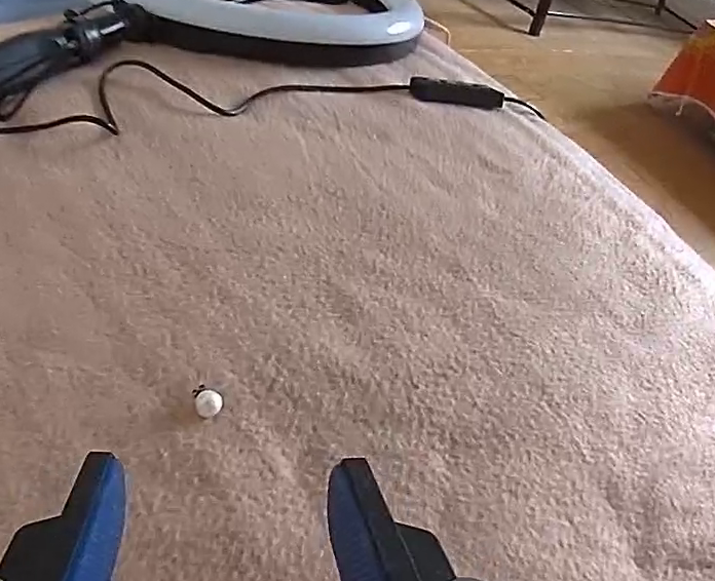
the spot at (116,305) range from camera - 0.228 metres
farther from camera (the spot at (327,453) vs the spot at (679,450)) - The spot at (679,450)
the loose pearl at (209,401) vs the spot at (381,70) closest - The loose pearl at (209,401)
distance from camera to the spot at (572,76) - 1.503 metres
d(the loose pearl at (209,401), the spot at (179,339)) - 0.032 metres
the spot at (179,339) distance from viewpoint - 0.224 metres
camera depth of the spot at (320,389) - 0.225 metres
